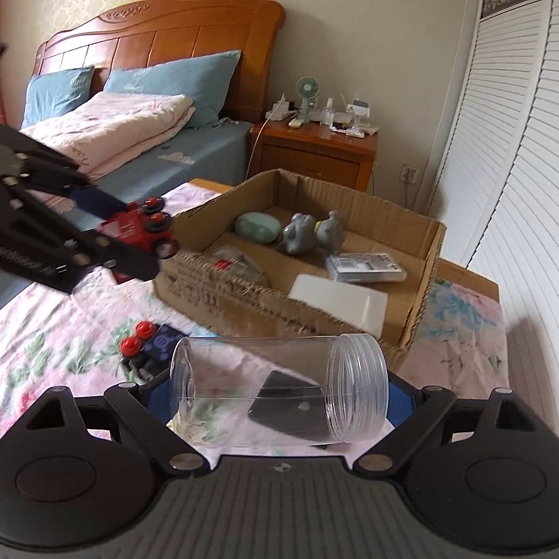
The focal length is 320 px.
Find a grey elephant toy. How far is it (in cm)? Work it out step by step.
Position in the image: (305, 233)
Edge pixels: (282, 232), (343, 232)
Apparent size = 343 - 282 = 61 px
Real size ≈ 7.1 cm
Depth = focal length × real size / apparent size = 320 × 7.1 / 61 = 37.2 cm
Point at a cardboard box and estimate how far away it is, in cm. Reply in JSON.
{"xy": [229, 305], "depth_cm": 26.4}
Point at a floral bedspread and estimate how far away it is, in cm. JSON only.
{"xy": [47, 338], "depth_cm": 27.2}
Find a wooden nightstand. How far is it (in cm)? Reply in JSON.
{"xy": [315, 152], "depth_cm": 109.5}
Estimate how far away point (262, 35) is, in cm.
102.2
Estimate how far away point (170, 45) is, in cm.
111.0
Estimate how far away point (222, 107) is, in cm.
121.5
